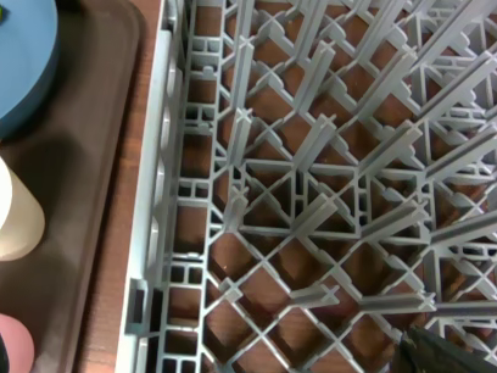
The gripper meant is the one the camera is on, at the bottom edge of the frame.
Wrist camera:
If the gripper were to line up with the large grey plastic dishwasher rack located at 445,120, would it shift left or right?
right
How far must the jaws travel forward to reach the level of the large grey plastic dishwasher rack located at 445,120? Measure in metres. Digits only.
0.259
